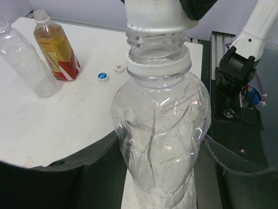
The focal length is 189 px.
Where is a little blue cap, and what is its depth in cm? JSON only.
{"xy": [102, 76], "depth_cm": 54.0}
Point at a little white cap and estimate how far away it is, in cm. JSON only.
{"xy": [119, 68], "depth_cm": 57.7}
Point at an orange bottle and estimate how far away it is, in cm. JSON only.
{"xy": [56, 45], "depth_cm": 44.7}
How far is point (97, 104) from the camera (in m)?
0.497
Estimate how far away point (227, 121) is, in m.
0.490
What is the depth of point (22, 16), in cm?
72.4
